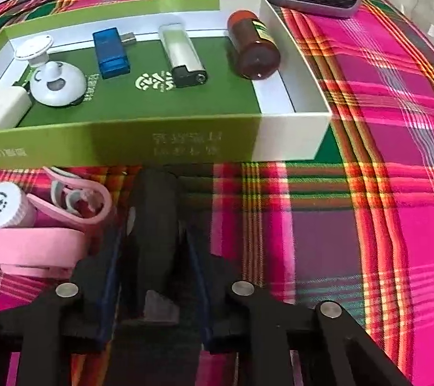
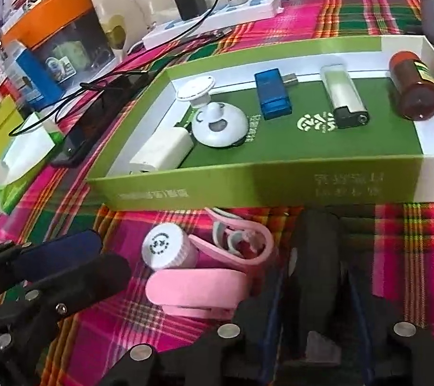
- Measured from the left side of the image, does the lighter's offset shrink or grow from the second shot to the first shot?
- Shrink
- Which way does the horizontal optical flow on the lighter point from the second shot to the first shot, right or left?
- Left
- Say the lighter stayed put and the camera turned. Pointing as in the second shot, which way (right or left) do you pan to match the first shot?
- Right
